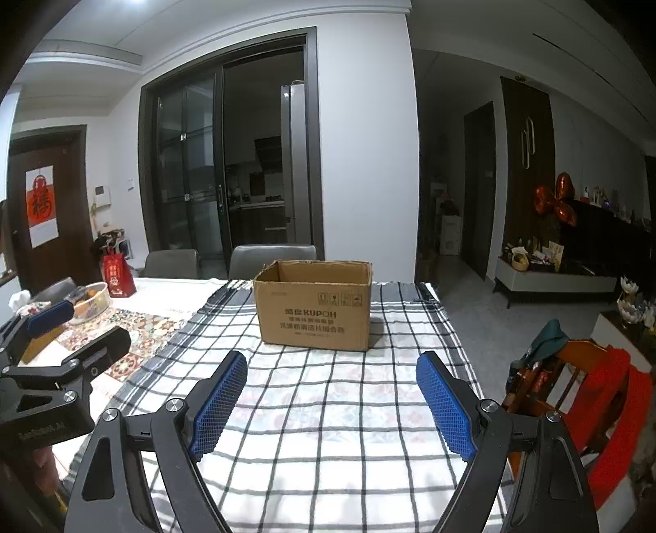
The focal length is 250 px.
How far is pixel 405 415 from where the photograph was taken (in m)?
0.350

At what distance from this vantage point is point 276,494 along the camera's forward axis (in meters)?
0.233

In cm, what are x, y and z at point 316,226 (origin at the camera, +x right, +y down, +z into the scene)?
(-9.9, -35.2, 157.6)

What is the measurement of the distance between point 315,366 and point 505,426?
438 mm

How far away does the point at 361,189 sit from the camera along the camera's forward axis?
1440 millimetres

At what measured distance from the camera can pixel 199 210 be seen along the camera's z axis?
1.731 m

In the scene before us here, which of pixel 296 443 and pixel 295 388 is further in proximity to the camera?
pixel 295 388

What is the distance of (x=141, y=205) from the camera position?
1.627 metres

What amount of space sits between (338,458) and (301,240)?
5.269 ft

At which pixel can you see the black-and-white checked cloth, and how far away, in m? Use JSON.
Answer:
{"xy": [328, 410], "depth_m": 0.374}

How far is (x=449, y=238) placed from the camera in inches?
130.59

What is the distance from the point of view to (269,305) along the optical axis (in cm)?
50.0

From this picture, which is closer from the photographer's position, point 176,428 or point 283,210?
point 176,428

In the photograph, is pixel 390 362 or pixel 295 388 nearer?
pixel 295 388

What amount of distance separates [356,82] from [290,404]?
162.4cm

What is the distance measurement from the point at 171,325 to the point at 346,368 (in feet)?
1.678

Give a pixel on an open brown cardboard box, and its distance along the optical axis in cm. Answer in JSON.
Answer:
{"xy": [314, 306], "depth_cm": 48.3}

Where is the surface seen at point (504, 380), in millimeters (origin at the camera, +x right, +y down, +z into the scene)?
(1064, 607, 1212)

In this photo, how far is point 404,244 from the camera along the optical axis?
1.540m
